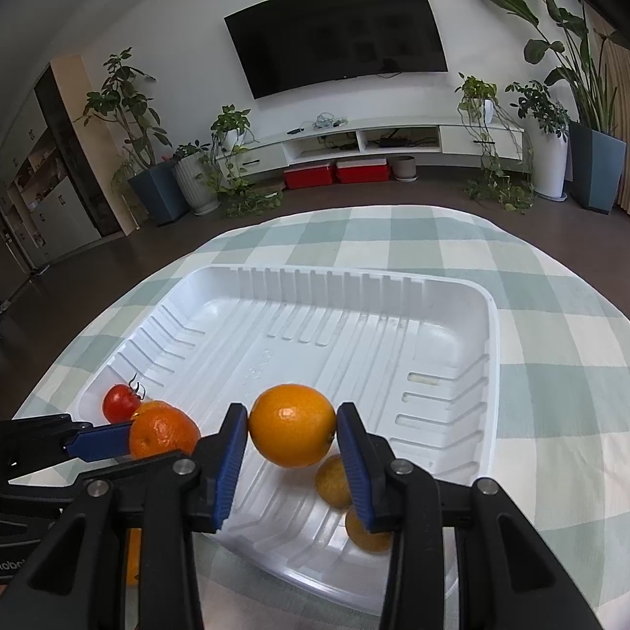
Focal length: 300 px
Q1. The small orange seen at column 291, row 423 — how wide is it in reality?
A) 0.010 m
B) 0.035 m
C) 0.065 m
D) 0.018 m
A1. B) 0.035 m

Q2. Could you figure out which of the brown fruit seen at column 331, row 484 and the white ribbed tray is farther away?
A) the white ribbed tray
B) the brown fruit
A2. A) the white ribbed tray

